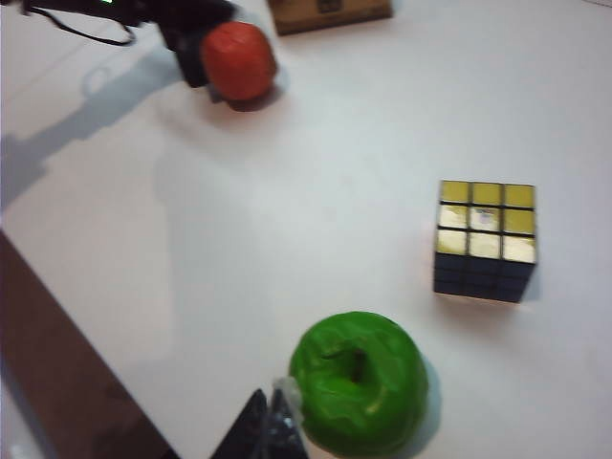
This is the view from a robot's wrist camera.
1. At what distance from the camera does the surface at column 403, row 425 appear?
roughly 0.222 metres
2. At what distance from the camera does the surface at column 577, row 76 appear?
roughly 0.386 metres
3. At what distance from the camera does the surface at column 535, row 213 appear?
roughly 0.266 metres
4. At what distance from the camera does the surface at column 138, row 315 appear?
roughly 0.354 metres
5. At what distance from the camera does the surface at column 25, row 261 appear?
roughly 0.417 metres
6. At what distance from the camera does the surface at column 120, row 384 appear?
roughly 0.329 metres
